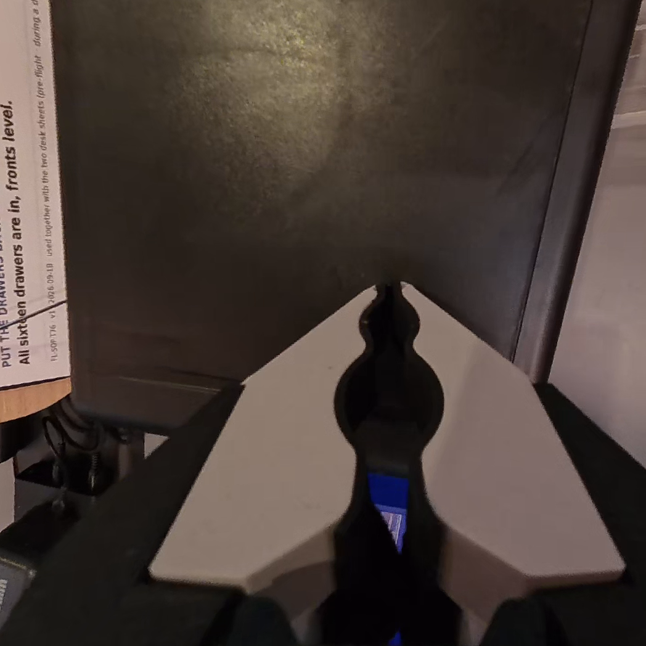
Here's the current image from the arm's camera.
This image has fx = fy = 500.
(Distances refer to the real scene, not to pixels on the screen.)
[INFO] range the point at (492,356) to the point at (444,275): 5.2cm.
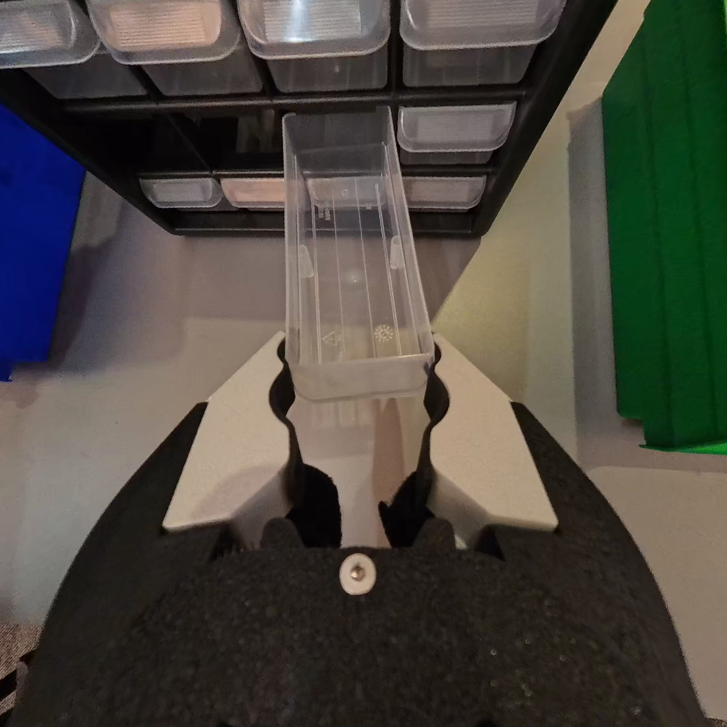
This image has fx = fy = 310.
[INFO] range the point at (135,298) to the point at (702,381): 39.3cm.
